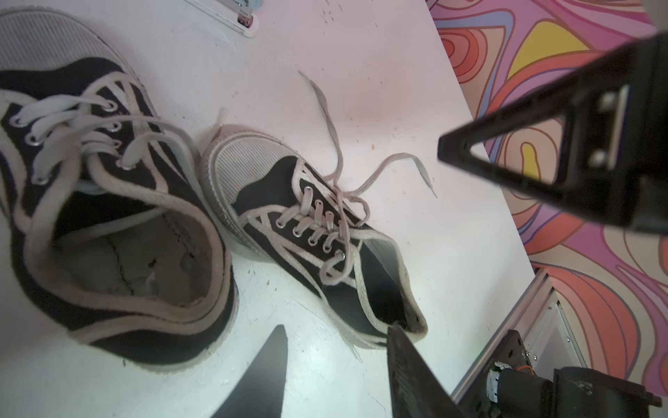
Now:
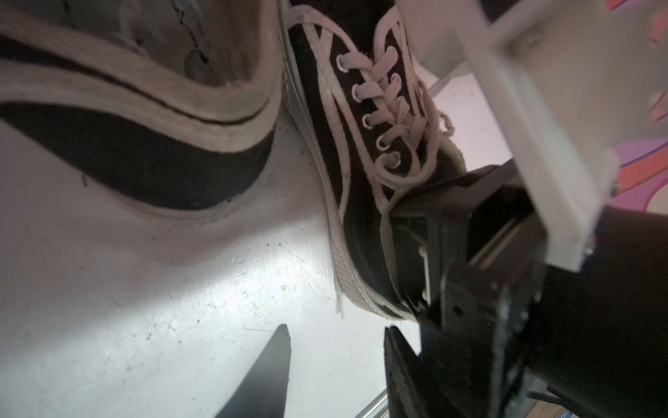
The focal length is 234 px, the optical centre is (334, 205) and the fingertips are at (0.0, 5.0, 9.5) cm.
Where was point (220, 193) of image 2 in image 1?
[200, 348]
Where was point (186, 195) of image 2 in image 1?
[180, 356]
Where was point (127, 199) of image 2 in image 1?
[146, 365]
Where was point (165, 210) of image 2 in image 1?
[168, 366]
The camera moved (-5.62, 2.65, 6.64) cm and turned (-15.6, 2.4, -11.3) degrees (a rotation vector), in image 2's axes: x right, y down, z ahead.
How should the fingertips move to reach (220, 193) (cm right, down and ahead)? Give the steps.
Same point in image 1: (200, 348)
Lens distortion: small, but non-square pixels can throw off triangulation
Depth by eye ≈ 8.4 cm
Right of the camera = (x − centre x) × depth ÷ focal length = (220 − 334) × 8.4 ÷ 234 = -4.1 cm
Down from the camera = (y − centre y) × depth ÷ focal length = (193 − 205) × 8.4 ÷ 234 = -0.4 cm
From the fingertips = (right, down, depth) − fingertips = (-4.1, -0.4, 8.4) − (0.0, 5.0, 9.5) = (-4.1, -5.4, -1.1) cm
Is that point where the fingertips would close? no
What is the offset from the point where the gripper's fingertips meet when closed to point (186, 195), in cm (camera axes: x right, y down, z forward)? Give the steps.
Same point in image 1: (180, 356)
Lens distortion: small, but non-square pixels can throw off triangulation
Depth by eye ≈ 7.9 cm
Right of the camera = (x − centre x) × depth ÷ focal length = (186 − 334) × 7.9 ÷ 234 = -5.0 cm
Down from the camera = (y − centre y) × depth ÷ focal length = (195 − 205) × 7.9 ÷ 234 = -0.3 cm
From the fingertips = (right, down, depth) − fingertips = (-5.0, -0.3, 7.9) − (0.0, 5.0, 9.5) = (-5.0, -5.3, -1.6) cm
Is that point where the fingertips would close? no
